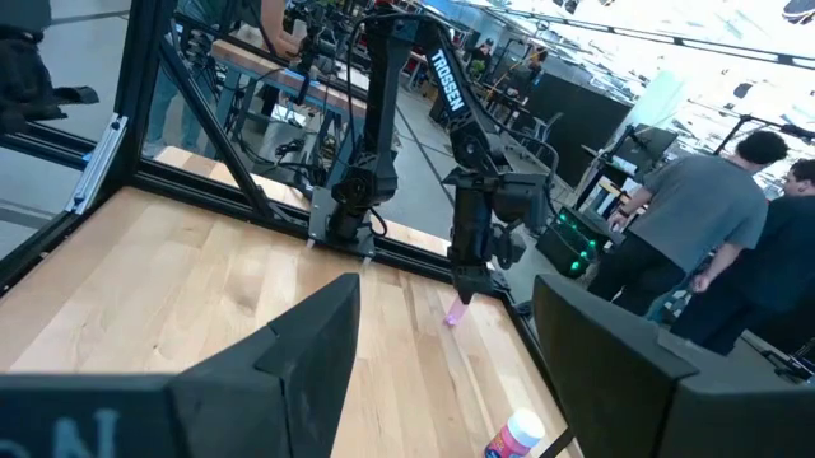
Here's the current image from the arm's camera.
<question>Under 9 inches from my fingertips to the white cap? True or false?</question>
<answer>False.</answer>
